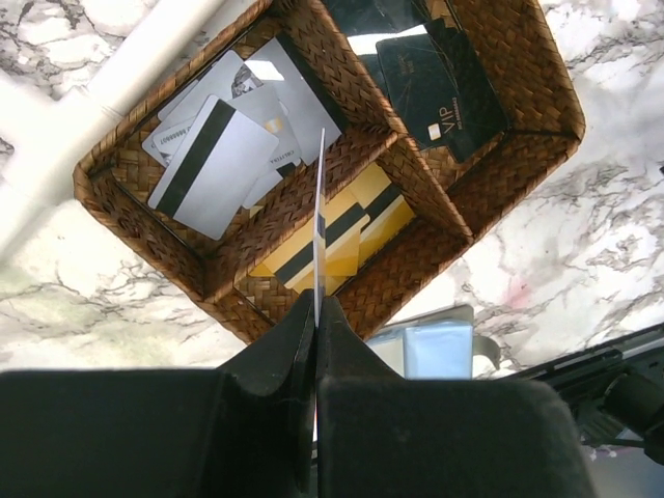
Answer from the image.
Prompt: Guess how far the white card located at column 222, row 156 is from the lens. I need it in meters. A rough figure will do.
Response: 0.28 m

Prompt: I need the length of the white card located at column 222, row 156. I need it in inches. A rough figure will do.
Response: 3 in

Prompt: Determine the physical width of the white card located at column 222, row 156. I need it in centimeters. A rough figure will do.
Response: 5 cm

